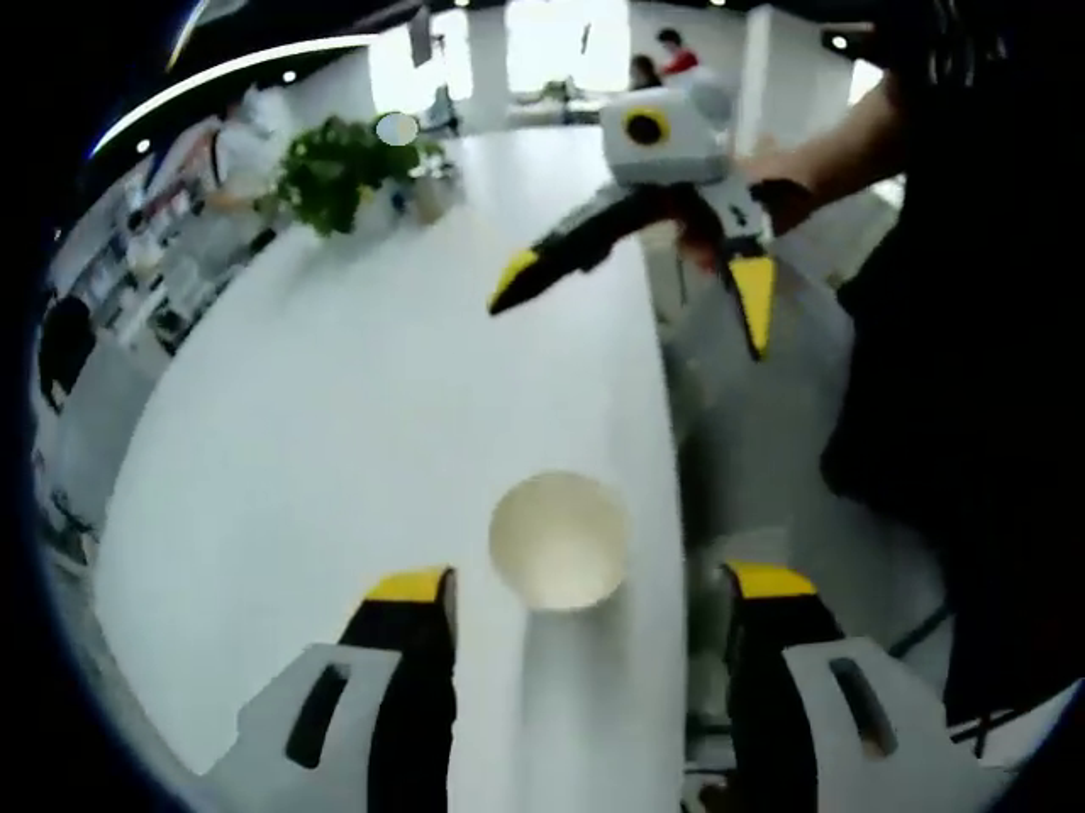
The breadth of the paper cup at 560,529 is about 6.4 cm.
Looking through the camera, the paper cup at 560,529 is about 16.6 cm away.
